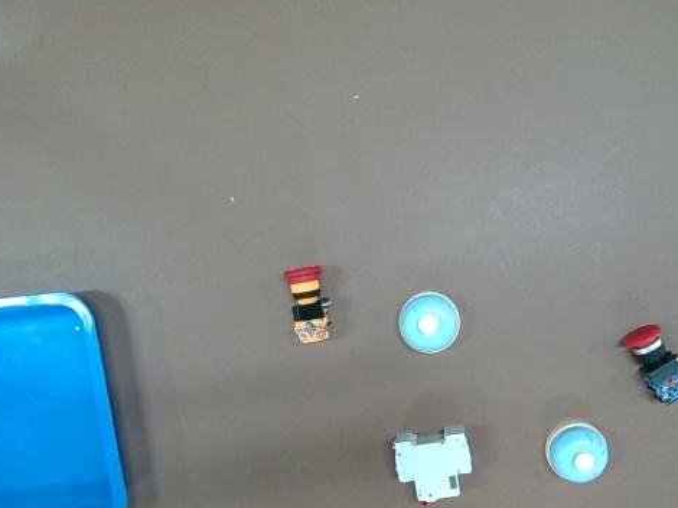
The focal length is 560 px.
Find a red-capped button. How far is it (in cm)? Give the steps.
Pixel: (644, 335)
Opposite edges: (624, 346), (659, 328)
Size in pixels = √((659 − 624)² + (346 − 328)²) = 39 px
Actual size ≈ 3.7 cm
Depth = focal length × actual size / size in pixels = 560 × 3.7 / 39 = 53.1 cm
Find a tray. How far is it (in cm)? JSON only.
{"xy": [38, 456], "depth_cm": 62.1}
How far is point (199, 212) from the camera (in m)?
0.59
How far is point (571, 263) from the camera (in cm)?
57.8
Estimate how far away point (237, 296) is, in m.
0.59
